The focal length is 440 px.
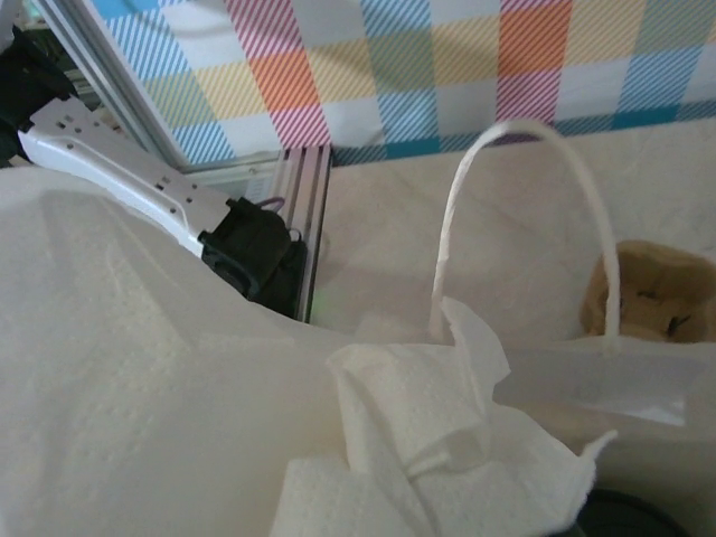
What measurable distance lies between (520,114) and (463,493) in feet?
2.325

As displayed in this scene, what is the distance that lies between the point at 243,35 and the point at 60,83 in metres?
0.267

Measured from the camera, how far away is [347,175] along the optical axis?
0.677 meters

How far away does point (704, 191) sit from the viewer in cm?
51.9

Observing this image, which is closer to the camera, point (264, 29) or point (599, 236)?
point (599, 236)

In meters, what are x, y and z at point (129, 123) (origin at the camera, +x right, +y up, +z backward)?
(-0.360, 0.236, -0.703)

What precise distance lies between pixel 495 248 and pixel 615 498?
0.332 metres

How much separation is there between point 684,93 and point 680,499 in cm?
62.5

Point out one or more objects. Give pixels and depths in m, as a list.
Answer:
- coffee (621, 519): 0.229 m

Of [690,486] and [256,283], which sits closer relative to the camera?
[690,486]

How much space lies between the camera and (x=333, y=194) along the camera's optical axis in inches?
25.77

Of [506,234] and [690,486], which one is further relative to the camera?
[506,234]

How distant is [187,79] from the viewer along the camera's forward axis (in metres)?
0.656

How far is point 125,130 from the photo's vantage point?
0.712m

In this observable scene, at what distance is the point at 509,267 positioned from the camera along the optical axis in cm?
50.9

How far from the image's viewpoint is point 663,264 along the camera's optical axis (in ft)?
1.298

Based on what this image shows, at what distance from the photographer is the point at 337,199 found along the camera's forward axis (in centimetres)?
64.6

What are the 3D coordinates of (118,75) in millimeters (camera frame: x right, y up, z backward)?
(-352, 292, -653)
